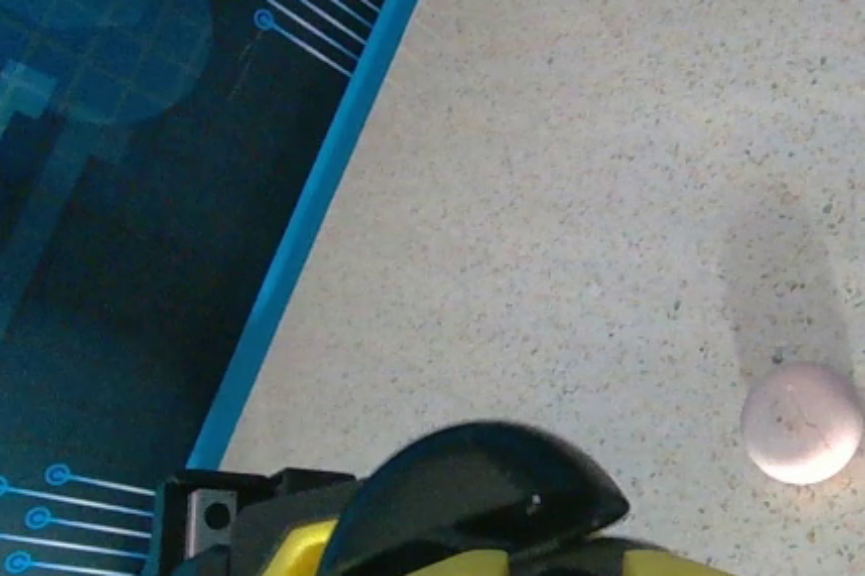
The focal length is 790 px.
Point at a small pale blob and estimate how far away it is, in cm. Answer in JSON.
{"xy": [803, 417], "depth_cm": 30.8}
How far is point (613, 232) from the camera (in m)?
0.45
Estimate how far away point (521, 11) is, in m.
0.60
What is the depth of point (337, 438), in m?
0.55
